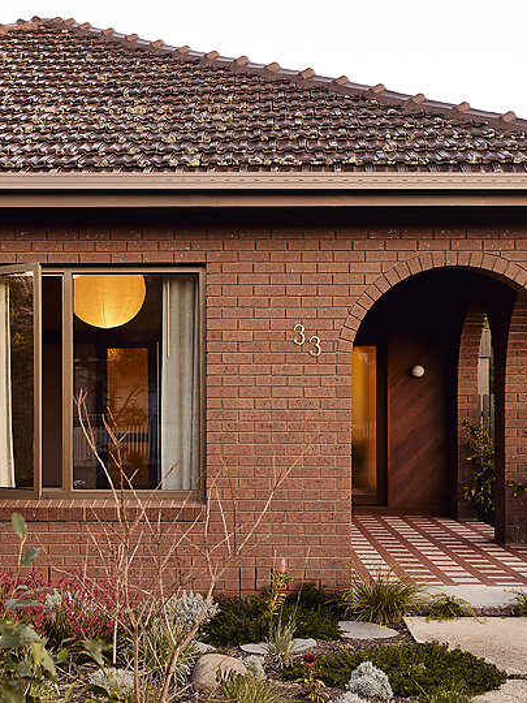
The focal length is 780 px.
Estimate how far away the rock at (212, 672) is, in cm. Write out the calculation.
Edge pixels: (192, 685), (242, 661)
True span ~ 31.7 cm
Apparent span = sqrt((242 - 192)**2 + (685 - 661)**2) = 55 px
Distance = focal length * true span / apparent span = 780 * 31.7 / 55 = 449.6 cm
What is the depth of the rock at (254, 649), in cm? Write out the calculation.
Edge pixels: (240, 649), (268, 649)
True span ~ 18.3 cm
Apparent span = 268 - 240 = 28 px
Distance = focal length * true span / apparent span = 780 * 18.3 / 28 = 509.8 cm
